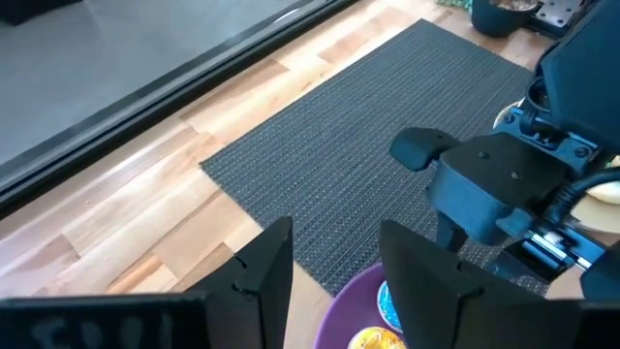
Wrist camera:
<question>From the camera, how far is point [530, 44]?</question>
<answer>About 60 cm</answer>
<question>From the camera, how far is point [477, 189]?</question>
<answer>About 16 cm</answer>
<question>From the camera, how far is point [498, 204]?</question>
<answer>About 16 cm</answer>
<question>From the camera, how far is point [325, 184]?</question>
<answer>About 37 cm</answer>
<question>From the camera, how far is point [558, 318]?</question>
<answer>About 4 cm</answer>
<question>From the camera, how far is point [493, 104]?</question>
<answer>About 49 cm</answer>
